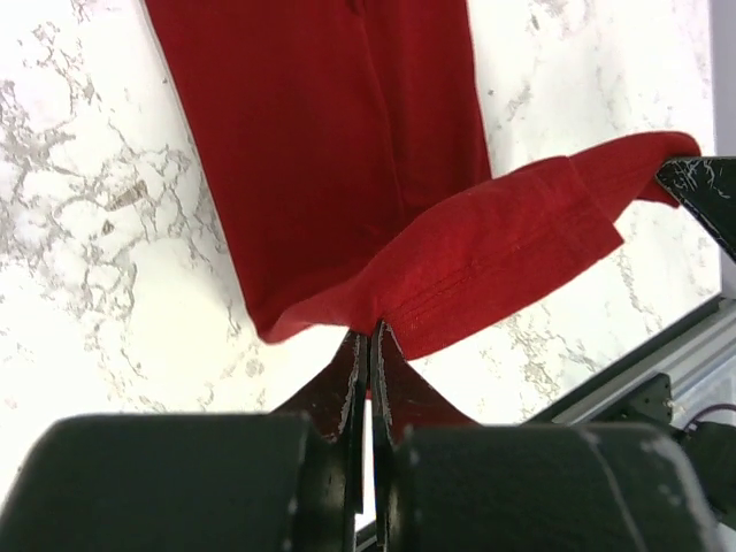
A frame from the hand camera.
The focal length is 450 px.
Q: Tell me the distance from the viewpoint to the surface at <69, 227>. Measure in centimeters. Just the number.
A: 24.9
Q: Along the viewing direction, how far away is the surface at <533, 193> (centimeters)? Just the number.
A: 18.0
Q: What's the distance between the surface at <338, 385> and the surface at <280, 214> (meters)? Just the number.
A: 0.221
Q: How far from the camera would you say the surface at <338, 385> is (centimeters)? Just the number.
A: 9.2
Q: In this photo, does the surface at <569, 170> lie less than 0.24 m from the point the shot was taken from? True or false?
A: true
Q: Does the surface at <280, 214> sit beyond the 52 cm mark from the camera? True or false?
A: false
